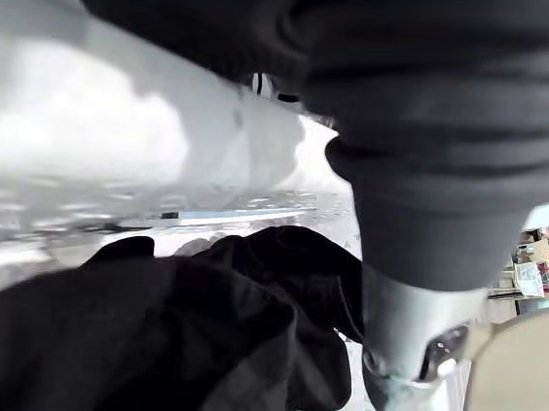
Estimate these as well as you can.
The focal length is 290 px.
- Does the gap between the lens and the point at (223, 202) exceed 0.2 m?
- no
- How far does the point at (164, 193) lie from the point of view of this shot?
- 0.062 m
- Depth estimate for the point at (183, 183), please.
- 0.062 m
